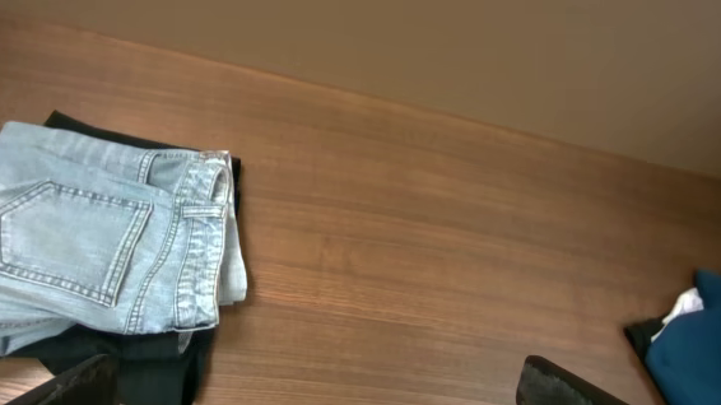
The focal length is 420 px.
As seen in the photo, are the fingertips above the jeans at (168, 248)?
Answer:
no
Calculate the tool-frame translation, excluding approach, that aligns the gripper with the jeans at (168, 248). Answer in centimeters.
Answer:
16.6 cm left; 14.2 cm down
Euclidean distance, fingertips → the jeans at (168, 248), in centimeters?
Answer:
38.8 cm
